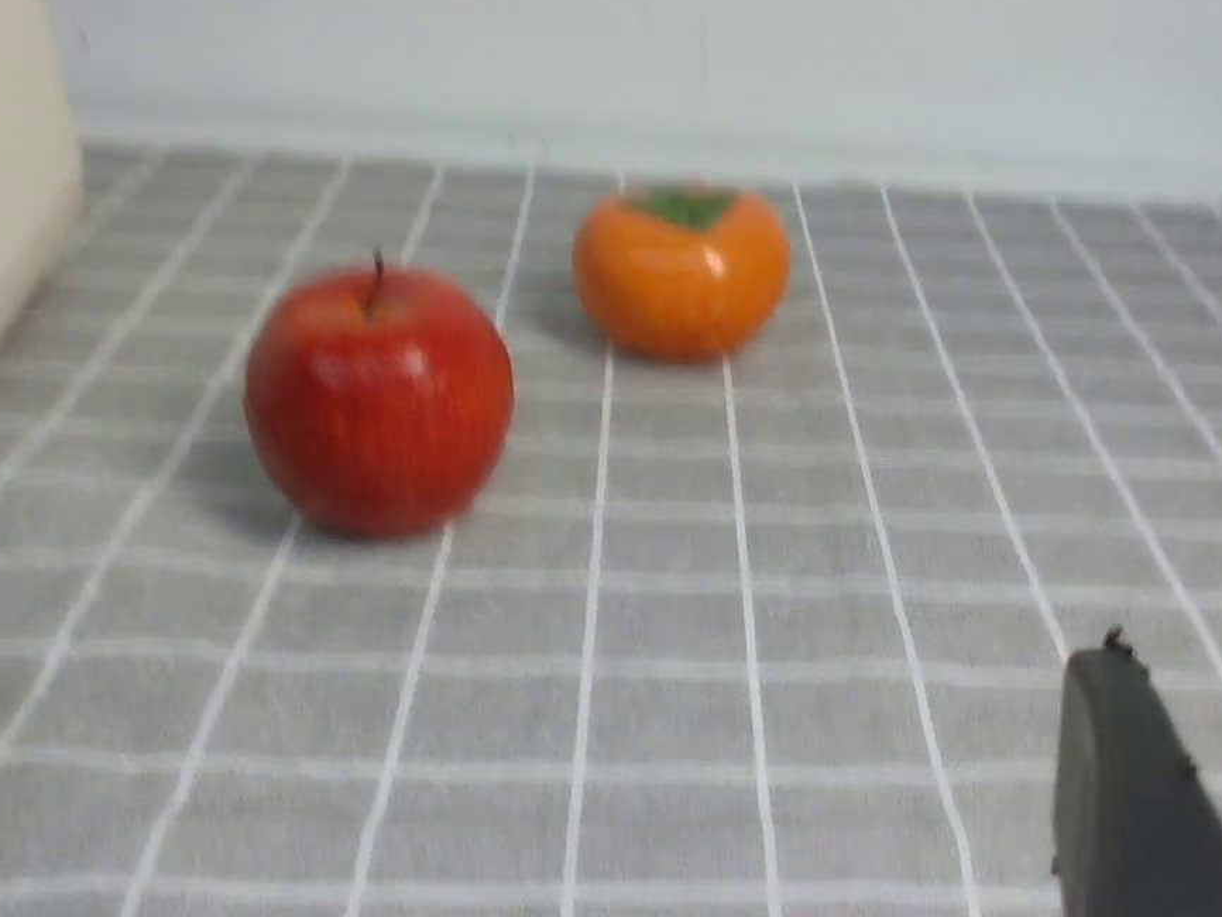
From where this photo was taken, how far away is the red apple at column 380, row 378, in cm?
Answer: 37.3
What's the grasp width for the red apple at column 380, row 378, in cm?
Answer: 7.9
